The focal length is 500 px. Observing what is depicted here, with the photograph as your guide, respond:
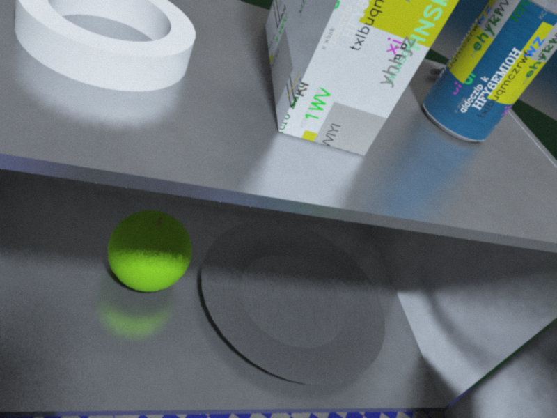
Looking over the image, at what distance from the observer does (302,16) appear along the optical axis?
0.341 metres

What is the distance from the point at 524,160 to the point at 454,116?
3.50 inches

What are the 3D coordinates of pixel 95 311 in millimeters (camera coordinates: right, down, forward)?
(-179, 100, 489)

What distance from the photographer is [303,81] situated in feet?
1.015

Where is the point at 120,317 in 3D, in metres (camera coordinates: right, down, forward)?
(-0.156, 0.107, 0.495)

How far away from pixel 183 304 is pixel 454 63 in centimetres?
35.3

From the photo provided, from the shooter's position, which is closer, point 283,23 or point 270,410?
point 283,23

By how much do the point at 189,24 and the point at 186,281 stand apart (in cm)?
29.9

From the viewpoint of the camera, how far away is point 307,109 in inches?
12.72

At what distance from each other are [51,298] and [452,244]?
0.438 m

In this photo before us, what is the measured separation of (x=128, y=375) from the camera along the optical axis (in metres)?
0.456

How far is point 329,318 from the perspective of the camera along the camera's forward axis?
58.9 cm

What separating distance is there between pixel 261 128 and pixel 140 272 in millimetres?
225

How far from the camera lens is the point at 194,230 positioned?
61.6 cm

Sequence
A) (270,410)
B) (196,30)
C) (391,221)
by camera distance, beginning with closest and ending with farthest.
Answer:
(391,221)
(196,30)
(270,410)

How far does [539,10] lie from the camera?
1.188 ft

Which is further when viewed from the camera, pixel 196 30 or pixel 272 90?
pixel 196 30

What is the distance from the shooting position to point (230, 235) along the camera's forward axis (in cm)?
61.2

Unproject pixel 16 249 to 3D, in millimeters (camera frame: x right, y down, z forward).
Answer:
(-266, 41, 507)

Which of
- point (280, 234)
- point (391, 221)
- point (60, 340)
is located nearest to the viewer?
point (391, 221)

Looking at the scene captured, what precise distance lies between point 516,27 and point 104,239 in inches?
17.62

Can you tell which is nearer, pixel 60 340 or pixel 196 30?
pixel 196 30

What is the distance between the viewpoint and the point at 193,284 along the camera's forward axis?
55.7 centimetres
